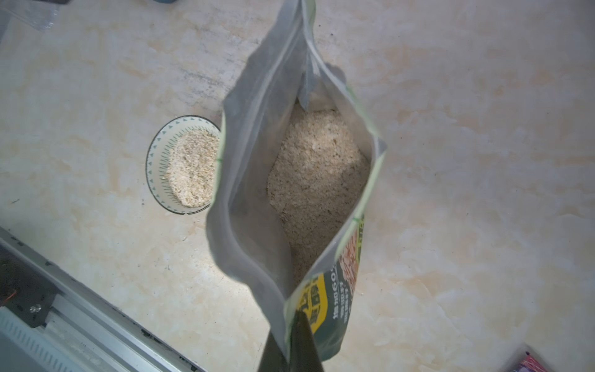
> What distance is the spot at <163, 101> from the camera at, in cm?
33.8 centimeters
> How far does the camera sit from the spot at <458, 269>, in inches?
9.8 inches
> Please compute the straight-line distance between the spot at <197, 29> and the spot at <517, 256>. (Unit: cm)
52.4 centimeters
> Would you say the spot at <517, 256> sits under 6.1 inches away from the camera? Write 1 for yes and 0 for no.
0
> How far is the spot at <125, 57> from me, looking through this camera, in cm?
35.5 centimeters
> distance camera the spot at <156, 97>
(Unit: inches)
13.4 inches
